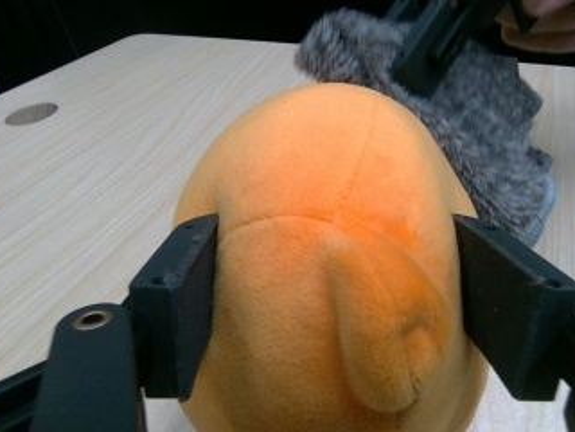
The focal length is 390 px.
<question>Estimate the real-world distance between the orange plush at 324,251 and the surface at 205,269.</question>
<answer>25 mm</answer>
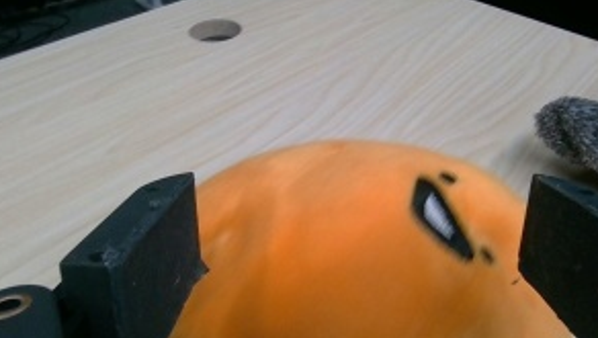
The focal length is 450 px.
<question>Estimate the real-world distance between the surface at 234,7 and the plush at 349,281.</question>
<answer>416 mm</answer>
